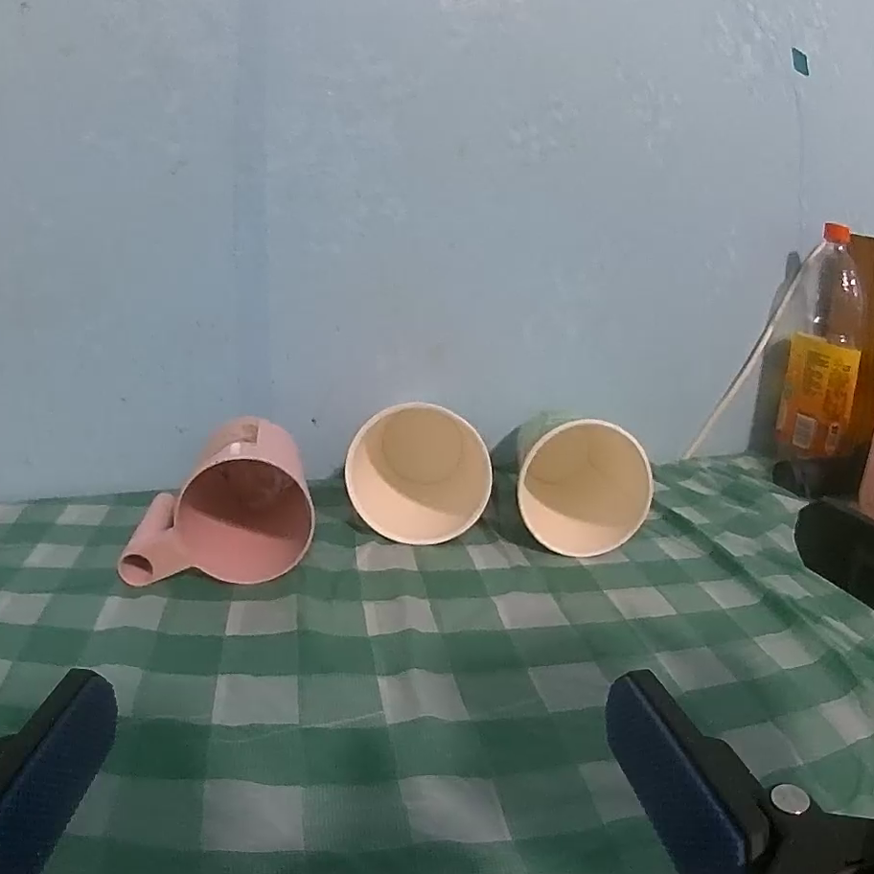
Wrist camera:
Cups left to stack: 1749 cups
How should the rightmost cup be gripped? Grip it gently by its sides so it doesn't get crushed or roll away.
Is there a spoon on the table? No, there is no spoon in view.
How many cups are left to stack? 1749 cups
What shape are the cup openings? Round
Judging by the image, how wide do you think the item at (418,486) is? 0.09 meters
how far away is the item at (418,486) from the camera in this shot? 0.40 meters
